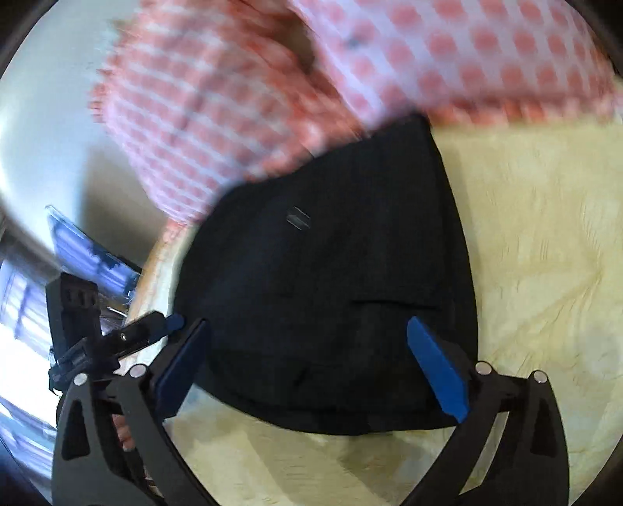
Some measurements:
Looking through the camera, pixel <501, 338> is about 9.3 centimetres away.
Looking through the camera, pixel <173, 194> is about 40.1 centimetres away.
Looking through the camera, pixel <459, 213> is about 14.5 centimetres away.
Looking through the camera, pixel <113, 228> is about 84.6 centimetres away.
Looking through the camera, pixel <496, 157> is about 14.2 centimetres away.
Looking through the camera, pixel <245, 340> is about 16.7 centimetres away.
